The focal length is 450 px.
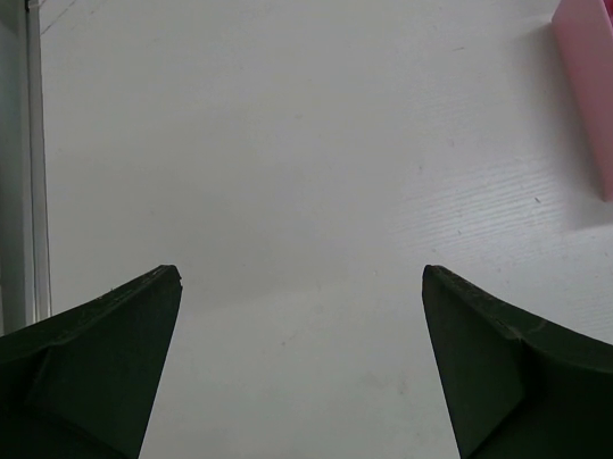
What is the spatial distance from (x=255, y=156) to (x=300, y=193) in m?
0.055

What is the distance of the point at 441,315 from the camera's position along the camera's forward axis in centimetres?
12.6

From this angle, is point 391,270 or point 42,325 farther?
point 391,270

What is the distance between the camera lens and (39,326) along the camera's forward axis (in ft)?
0.312

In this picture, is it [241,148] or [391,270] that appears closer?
[391,270]

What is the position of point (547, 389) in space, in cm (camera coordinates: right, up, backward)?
(3.8, -2.5, -6.9)

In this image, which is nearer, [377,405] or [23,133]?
[377,405]

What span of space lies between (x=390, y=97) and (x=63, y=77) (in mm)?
328

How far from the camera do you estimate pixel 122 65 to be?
439mm

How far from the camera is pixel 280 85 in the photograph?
404 millimetres

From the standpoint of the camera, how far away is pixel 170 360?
364 millimetres

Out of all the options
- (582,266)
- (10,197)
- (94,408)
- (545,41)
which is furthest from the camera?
(10,197)

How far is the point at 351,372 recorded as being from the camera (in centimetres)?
33.8

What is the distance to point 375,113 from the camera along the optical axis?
382mm

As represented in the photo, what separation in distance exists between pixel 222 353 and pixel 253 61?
26.3cm

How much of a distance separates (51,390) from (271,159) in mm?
322

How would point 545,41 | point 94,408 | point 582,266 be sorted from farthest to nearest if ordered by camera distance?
point 545,41, point 582,266, point 94,408

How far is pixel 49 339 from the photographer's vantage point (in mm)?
87

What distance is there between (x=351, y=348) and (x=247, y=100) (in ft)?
0.775

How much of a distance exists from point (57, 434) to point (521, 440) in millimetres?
84

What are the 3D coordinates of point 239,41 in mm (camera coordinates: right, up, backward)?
(-64, 179, -423)

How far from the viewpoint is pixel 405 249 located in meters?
0.352

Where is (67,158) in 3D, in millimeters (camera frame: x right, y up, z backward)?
(-228, 68, -426)
